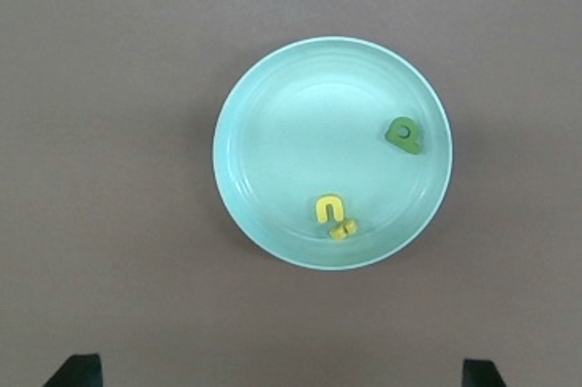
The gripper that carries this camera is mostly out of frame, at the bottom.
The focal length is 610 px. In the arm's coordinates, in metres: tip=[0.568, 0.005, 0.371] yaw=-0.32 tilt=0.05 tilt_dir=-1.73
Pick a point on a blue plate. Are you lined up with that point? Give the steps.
Blue plate: pixel (304, 122)
Spot straight below the gripper: (307, 149)
Error right in the picture ~ -0.002 m
Error up in the picture ~ 0.023 m
Picture right, in the arm's axes = (cos(yaw), sin(yaw)) = (cos(-0.32), sin(-0.32)) = (0.949, -0.315)
Picture up, in the arm's axes = (-sin(yaw), cos(yaw)) = (0.315, 0.949)
Move = error right * picture right + error up * picture up = -0.002 * (0.949, -0.315) + 0.023 * (0.315, 0.949) = (0.005, 0.022) m
Target = tip + move = (0.568, 0.005) + (0.005, 0.022) = (0.573, 0.027) m
Distance to move = sqrt(0.005**2 + 0.022**2) = 0.023 m
Lined up (within 0.02 m)? 0.023 >= 0.02, so no
